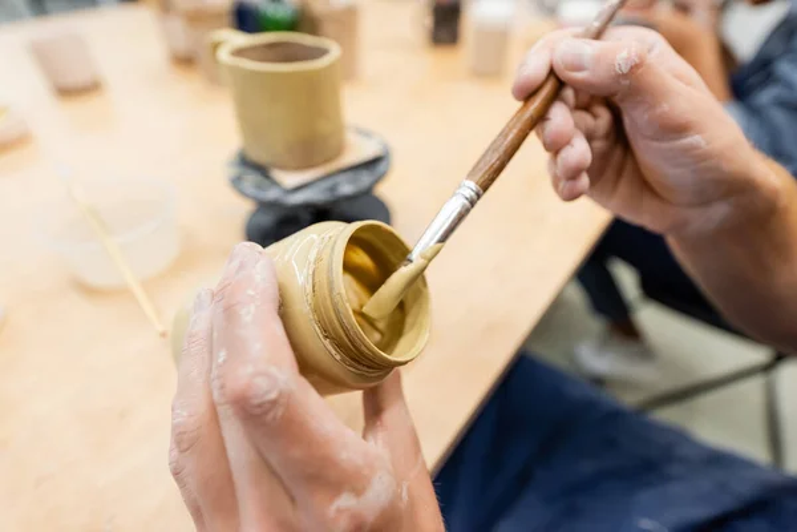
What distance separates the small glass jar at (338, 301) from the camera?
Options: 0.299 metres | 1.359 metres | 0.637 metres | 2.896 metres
0.299 metres

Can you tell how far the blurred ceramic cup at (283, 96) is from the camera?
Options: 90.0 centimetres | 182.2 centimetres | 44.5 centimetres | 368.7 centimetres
44.5 centimetres

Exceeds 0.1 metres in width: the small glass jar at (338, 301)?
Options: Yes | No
No

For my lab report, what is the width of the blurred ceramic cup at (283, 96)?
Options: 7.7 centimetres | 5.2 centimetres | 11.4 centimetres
7.7 centimetres

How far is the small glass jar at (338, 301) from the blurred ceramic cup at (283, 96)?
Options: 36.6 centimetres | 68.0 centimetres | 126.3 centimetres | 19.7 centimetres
19.7 centimetres

